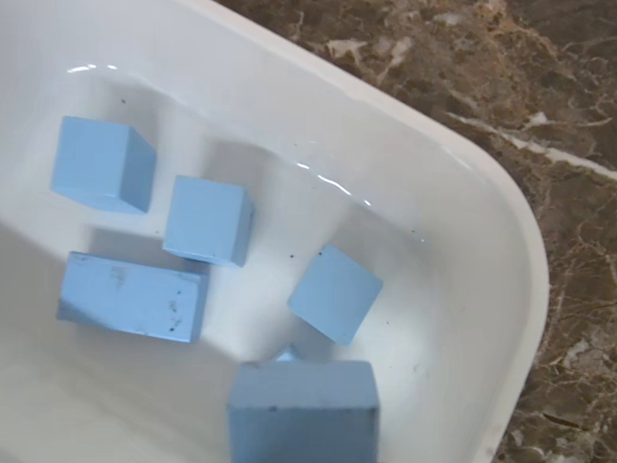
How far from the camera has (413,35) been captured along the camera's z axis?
21.7cm

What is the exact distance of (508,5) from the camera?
221 mm

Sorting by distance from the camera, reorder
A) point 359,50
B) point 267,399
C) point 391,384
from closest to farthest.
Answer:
point 267,399
point 391,384
point 359,50

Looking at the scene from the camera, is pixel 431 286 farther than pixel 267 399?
Yes

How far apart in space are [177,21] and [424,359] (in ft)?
0.556

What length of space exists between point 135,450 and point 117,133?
0.410ft

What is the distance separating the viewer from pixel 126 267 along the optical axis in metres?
0.178

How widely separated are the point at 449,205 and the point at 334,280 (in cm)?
5.3

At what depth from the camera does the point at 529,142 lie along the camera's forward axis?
0.209 metres

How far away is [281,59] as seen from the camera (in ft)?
0.467

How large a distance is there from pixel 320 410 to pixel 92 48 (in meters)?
0.203

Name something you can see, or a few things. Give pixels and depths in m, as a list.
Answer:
- white tub [509,203]: 0.136 m
- long blue brick [302,402]: 0.073 m

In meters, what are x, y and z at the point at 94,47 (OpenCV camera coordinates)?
(-0.104, -0.083, 0.201)

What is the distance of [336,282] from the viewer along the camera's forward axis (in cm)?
16.5

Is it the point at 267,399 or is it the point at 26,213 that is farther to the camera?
the point at 26,213

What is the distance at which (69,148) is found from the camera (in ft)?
0.564

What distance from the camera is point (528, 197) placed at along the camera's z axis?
0.205 metres

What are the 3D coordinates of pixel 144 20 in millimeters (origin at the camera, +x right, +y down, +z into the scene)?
(-66, -79, 168)
